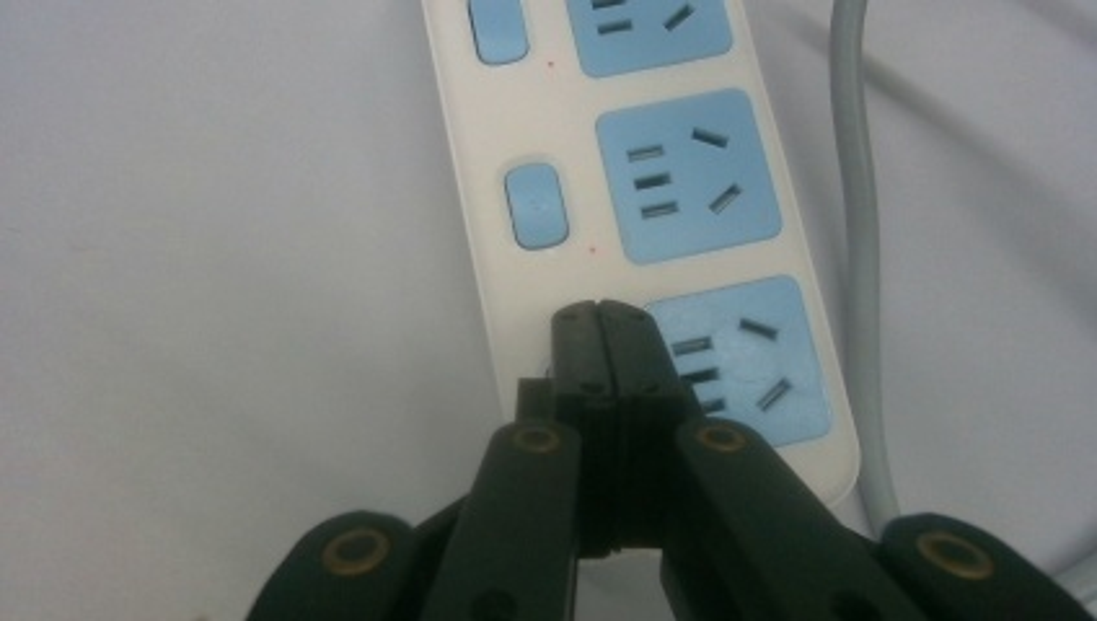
To grasp the small blue switch, what opening width is needed? Roughly is fine. ~11 mm.
Please, the length of the small blue switch? Roughly is fine. ~18 mm.
How far would I have to move to get from the power strip seen at (x=518, y=128) to the small blue switch seen at (x=536, y=203) in a straight line? Roughly is fine. ~17 mm.
Guess how far the small blue switch is from the lens. Roughly is fine. ~118 mm.
In this picture, how far from the camera is the power strip? Roughly is fine. ~121 mm.
